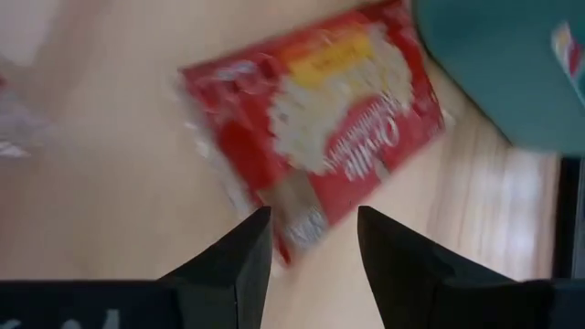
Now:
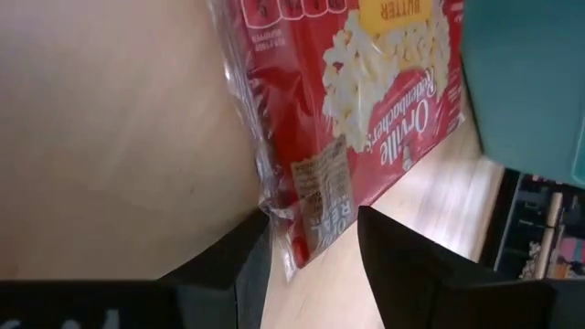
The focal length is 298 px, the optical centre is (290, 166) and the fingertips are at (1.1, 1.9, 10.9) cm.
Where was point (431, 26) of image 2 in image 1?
[376, 59]
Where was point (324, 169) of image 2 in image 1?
[287, 191]
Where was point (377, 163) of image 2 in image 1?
[343, 178]
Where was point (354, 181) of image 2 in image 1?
[320, 196]
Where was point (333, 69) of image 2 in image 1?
[278, 121]
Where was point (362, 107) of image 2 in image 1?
[314, 140]
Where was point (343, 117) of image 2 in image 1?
[297, 152]
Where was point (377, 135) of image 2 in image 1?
[337, 157]
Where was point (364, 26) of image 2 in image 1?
[300, 83]
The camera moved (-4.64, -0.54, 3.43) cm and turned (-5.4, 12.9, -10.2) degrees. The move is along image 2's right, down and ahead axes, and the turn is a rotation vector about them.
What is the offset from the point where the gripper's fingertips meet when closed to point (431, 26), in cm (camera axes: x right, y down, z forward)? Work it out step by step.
Match in image 1: (376, 59)
Lens distortion: small
With the camera's turn undone = (376, 59) rotated by (5.4, -12.9, 10.2) degrees = (328, 43)
Shift in x = 328 - 431 = -103 px
Pixels from centre = 328 - 290 = 38 px
Depth = (focal length * move right - pixels from centre * move ahead) / shift = (298 * (-4.64) - 38 * 3.43) / (-103) = (-1382.72 - 130.34) / (-103) = -1513.06 / (-103) = 14.7 cm
Right of the camera ≈ 7.1 cm
Down from the camera ≈ -7.0 cm
From the fingertips = (right, down, depth) - fingertips = (7.1, -7.0, 14.7) - (1.1, 1.9, 10.9) = (6.0, -8.9, 3.8) cm
Is that point where the fingertips would close? no
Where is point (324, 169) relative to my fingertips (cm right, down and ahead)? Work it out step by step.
Match in image 1: (287, 191)
Lens distortion: small
With the camera's turn undone = (287, 191) rotated by (5.4, -12.9, 10.2) degrees = (217, 156)
Shift in x = 217 - 324 = -107 px
Pixels from centre = 217 - 290 = -73 px
Depth = (focal length * move right - pixels from centre * move ahead) / shift = (298 * (-4.64) - (-73) * 3.43) / (-107) = (-1382.72 - (-250.39)) / (-107) = -1132.33 / (-107) = 10.6 cm
Right of the camera = (x - centre x) * depth / focal length = (324 - 290) * 10.6 / 298 = 1.2 cm
Down from the camera = (y - centre y) * depth / focal length = (169 - 166) * 10.6 / 298 = 0.1 cm
From the fingertips = (right, down, depth) - fingertips = (1.2, 0.1, 10.6) - (1.1, 1.9, 10.9) = (0.1, -1.8, -0.3) cm
Is that point where the fingertips would close? maybe
